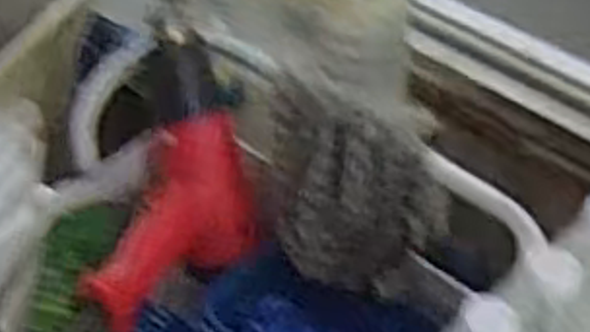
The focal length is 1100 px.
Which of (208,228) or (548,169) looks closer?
(208,228)

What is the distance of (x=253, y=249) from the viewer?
959 millimetres

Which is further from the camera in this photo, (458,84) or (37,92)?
(37,92)

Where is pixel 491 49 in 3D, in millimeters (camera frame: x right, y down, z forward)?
(188, -111, 1048)

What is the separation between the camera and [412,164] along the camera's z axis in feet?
2.840

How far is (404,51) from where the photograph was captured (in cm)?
105.0

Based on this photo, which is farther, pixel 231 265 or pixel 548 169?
pixel 548 169

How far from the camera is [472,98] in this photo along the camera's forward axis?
1.057 m

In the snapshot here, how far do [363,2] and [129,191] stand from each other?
0.898ft

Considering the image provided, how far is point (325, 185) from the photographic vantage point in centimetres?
90.7

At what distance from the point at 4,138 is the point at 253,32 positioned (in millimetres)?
472

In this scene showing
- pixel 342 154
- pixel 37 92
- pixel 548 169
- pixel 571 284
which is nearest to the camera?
pixel 571 284

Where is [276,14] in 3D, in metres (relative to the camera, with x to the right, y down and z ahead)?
(-0.018, -0.149, 1.074)

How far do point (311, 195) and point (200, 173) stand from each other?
3.91 inches

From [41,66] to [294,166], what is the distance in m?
0.366

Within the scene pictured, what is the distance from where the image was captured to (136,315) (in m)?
0.884

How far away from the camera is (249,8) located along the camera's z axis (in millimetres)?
1087

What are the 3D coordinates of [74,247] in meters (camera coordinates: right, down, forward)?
(-0.216, 0.080, 1.074)

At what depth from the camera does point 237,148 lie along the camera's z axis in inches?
37.84

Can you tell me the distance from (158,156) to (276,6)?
7.82 inches

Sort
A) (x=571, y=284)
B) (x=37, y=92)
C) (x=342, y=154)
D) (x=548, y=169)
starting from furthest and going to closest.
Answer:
(x=37, y=92) > (x=548, y=169) > (x=342, y=154) > (x=571, y=284)

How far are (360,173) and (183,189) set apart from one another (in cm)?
15.4

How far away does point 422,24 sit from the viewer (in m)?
1.052
